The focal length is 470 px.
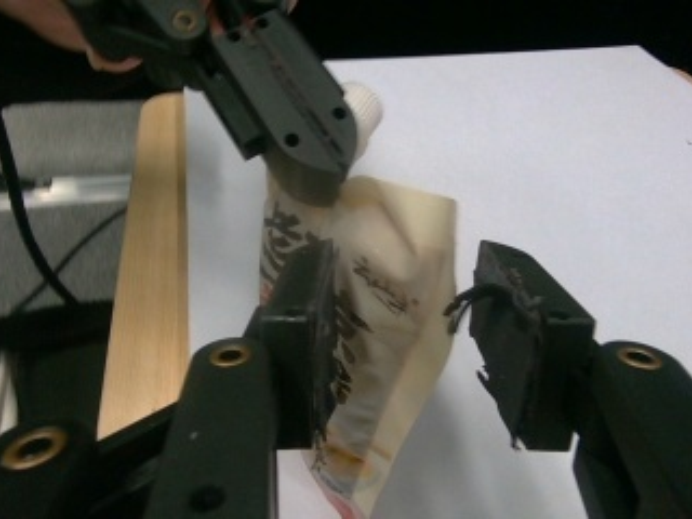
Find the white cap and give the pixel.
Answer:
[362,104]

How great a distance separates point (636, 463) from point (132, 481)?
2.53 inches

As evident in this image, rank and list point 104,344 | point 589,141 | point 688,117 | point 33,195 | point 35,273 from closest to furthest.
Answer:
1. point 104,344
2. point 589,141
3. point 688,117
4. point 35,273
5. point 33,195

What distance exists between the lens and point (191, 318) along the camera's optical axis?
0.849 feet

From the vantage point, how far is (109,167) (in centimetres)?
132.7

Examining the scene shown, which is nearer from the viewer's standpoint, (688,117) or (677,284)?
(677,284)

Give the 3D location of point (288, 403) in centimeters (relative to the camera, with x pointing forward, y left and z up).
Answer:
(7.5, 0.9, -2.3)

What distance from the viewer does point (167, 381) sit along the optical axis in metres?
0.243

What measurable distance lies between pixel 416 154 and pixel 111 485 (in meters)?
0.338

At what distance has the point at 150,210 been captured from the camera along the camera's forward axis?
333 mm

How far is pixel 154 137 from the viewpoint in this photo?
1.295ft

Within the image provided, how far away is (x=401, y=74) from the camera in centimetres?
45.7

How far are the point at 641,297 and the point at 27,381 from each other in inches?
14.93

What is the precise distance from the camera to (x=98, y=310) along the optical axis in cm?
34.5

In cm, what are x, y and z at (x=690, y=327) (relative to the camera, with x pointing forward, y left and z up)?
(26.6, -20.0, -4.0)

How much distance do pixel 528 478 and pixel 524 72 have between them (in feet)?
1.325

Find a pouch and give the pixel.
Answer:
(377, 314)

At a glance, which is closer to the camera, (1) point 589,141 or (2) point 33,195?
(1) point 589,141

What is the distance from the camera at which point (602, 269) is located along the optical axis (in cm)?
29.4
